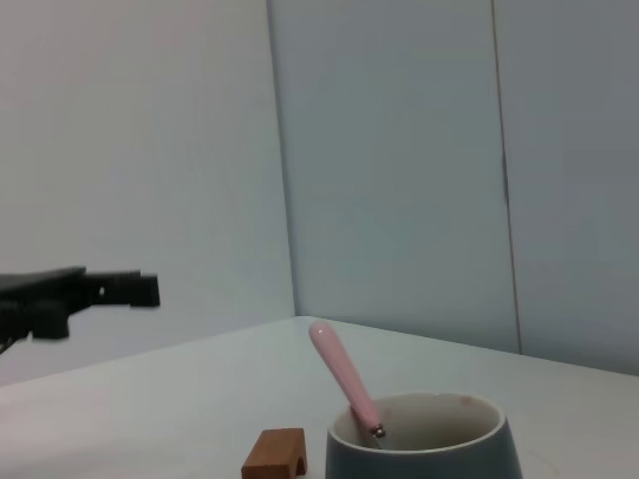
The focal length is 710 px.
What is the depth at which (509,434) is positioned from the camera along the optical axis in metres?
0.31

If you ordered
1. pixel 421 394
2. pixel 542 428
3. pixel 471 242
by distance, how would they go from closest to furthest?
pixel 421 394 < pixel 542 428 < pixel 471 242

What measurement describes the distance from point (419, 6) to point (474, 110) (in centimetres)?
14.0

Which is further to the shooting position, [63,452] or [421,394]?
[63,452]

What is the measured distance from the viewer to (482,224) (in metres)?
0.77

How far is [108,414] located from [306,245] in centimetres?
41.9

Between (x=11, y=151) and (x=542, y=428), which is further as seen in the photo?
(x=11, y=151)

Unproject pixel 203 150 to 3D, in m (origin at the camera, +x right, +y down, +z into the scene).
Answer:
(-0.153, -0.118, 0.956)

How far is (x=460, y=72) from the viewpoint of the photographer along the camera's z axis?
76.4cm

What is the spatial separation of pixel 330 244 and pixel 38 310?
0.56 meters

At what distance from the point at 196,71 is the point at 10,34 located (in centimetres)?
22.6

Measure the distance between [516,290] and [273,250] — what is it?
1.301 ft

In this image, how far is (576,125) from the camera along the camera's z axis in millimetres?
662

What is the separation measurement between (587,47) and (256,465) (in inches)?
18.40

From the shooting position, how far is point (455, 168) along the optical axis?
788 mm

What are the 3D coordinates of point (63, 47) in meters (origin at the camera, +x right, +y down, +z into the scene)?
(-0.295, -0.221, 0.844)

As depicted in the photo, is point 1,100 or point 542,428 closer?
point 542,428

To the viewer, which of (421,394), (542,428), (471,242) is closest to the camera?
(421,394)

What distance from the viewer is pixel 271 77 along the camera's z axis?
101.5 centimetres

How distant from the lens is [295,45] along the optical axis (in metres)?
0.98

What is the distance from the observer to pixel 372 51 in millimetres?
865

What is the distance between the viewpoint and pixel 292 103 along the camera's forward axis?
100.0 cm

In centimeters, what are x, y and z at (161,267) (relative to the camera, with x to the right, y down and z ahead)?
(-20.3, 3.6, 92.8)
